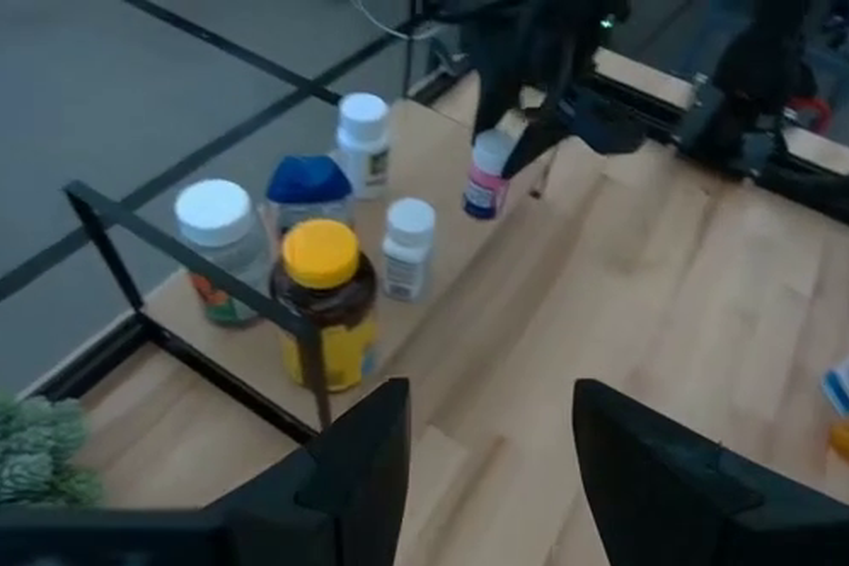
Operator: From where this photo was taken, how far away is the yellow cap @ [319, 249], in millimeters?
Robot: 344
Operator: Check the length of the small white bottle @ [411, 213]. I need it in millimeters.
Robot: 90
Operator: Jaw opening for the small white bottle @ [411, 213], in millimeters?
Robot: 39
Operator: Verify: width of the yellow cap @ [319, 249] > 25 millimetres?
Robot: Yes
